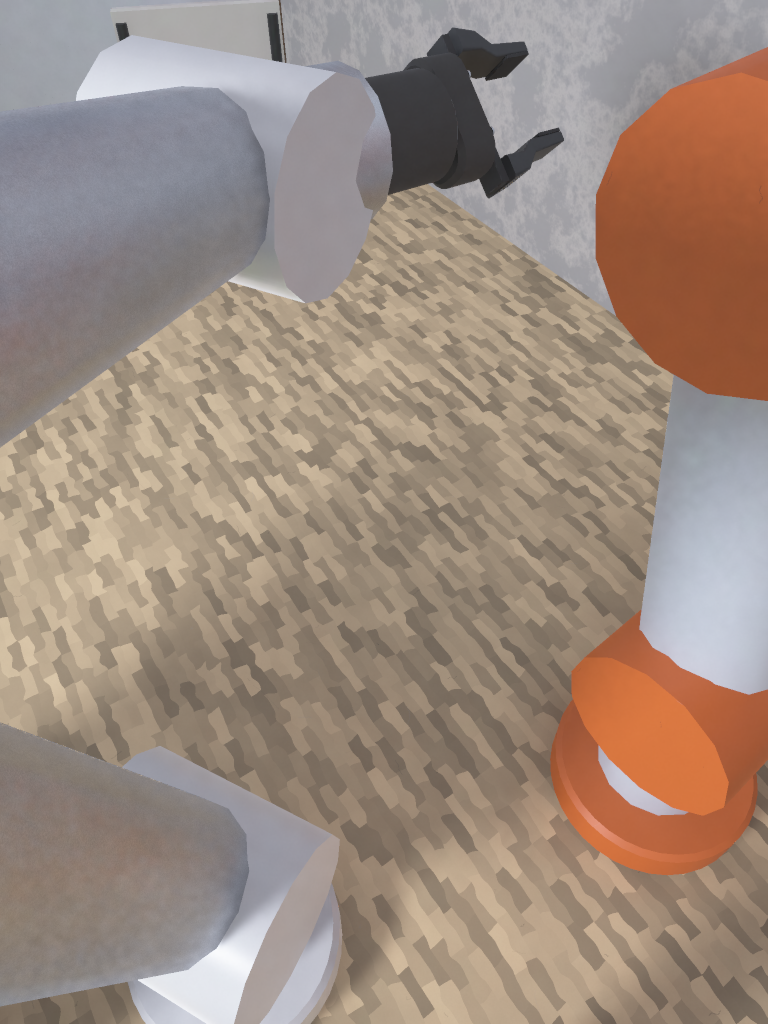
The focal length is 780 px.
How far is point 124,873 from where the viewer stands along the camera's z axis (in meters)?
0.251

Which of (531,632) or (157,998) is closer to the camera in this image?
(157,998)

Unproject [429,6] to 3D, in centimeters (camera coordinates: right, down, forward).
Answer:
(6.0, -66.2, 102.7)

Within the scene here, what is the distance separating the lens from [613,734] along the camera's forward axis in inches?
18.83

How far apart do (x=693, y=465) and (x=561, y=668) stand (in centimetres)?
34.4

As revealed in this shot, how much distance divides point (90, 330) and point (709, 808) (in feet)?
1.327

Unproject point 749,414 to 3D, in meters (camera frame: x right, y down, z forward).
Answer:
(0.144, -0.038, 0.309)

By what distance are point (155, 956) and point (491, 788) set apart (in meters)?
0.339

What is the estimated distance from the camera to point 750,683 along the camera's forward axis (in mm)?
412

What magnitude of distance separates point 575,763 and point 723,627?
21.8 cm

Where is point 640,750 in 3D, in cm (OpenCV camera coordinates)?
(15.1, 14.1, 46.3)

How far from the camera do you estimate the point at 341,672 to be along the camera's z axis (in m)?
0.654

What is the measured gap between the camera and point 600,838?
540 millimetres

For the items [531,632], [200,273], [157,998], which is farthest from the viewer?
[531,632]

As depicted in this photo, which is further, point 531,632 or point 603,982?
point 531,632

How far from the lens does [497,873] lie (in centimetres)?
54.9

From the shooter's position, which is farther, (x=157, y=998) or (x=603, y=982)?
(x=603, y=982)

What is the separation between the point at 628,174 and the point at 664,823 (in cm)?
43.4

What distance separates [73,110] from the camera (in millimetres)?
243

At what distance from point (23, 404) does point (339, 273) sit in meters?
0.247

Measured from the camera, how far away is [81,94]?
35.7 cm

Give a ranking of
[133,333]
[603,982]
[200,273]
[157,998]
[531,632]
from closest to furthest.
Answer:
[133,333] < [200,273] < [157,998] < [603,982] < [531,632]

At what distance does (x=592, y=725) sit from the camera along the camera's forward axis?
19.42 inches
